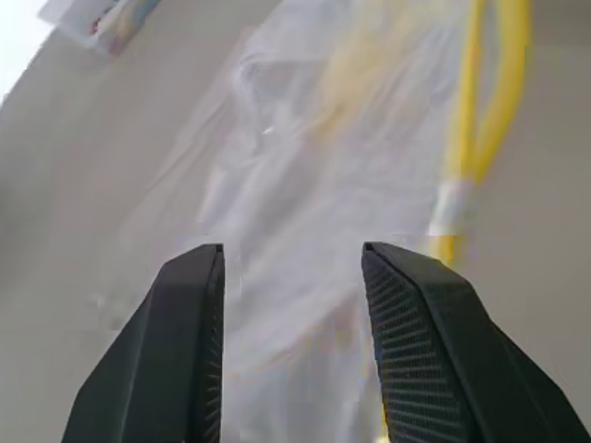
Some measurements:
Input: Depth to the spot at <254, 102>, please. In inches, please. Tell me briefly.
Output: It's about 11.8 inches away.
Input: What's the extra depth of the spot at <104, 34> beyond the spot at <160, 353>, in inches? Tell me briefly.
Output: 15.3 inches farther.
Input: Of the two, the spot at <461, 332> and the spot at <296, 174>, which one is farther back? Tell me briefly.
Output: The spot at <296, 174> is more distant.
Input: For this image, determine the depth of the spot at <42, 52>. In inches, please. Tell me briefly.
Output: 24.5 inches or so.
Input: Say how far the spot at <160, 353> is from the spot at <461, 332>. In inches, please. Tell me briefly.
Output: I get 1.4 inches.
